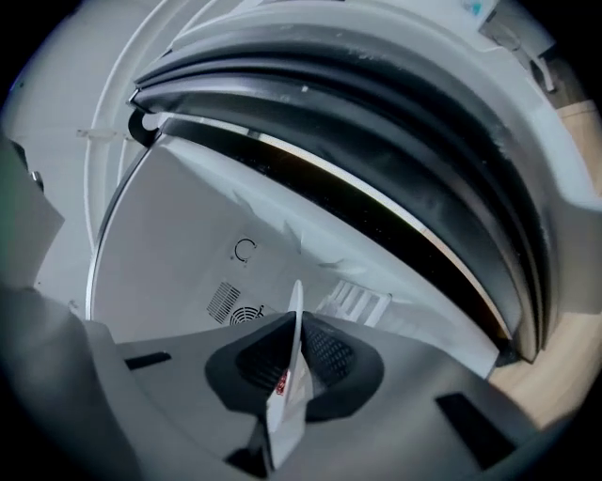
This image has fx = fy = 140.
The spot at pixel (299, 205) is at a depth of 68 mm.
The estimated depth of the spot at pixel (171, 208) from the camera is 127 mm.
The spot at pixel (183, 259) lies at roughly 185 mm from the camera.
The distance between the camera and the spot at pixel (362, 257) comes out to 67 mm.
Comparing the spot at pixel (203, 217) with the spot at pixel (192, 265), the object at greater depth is the spot at pixel (192, 265).
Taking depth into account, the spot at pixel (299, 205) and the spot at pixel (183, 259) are 220 mm apart.
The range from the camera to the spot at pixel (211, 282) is 266 mm.
